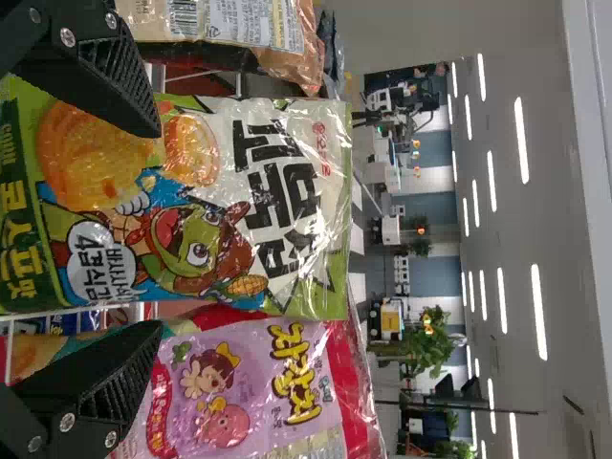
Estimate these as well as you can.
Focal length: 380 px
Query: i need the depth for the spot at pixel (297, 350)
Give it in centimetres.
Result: 26.1 cm
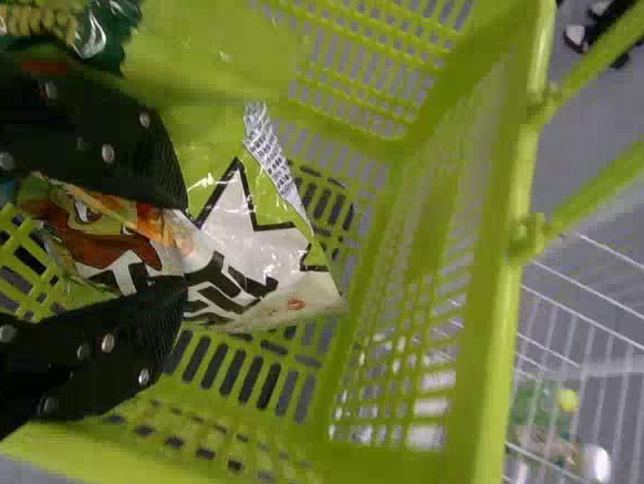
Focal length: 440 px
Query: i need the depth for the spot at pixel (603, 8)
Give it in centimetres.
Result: 172.0 cm
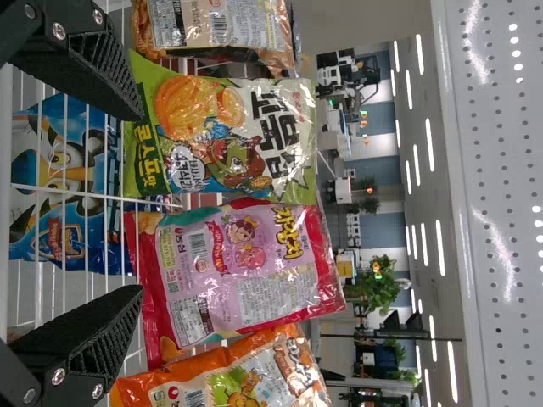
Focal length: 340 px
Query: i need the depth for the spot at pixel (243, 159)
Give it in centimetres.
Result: 38.5 cm
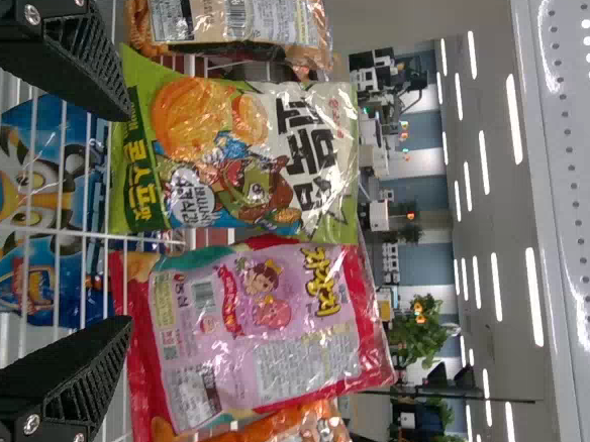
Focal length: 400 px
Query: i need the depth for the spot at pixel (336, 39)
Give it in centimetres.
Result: 218.8 cm
